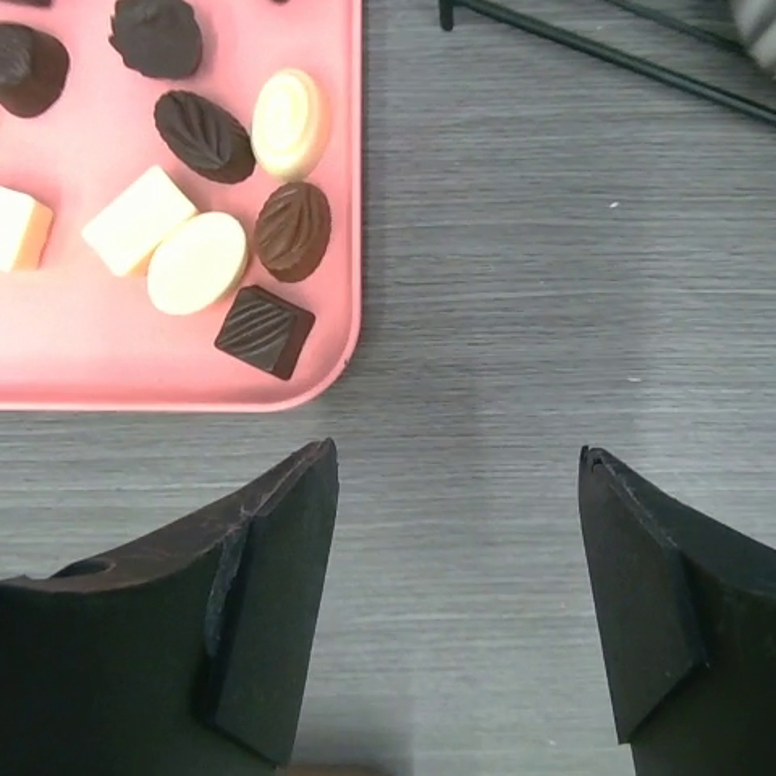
Q: For a person standing where the camera is and facing the same way, which hand, left or right, is nearer to the pink tray at 65,335?
A: left
Q: Should the operator aim the camera further right or left to frame the pink tray at 65,335 in the middle?
A: left
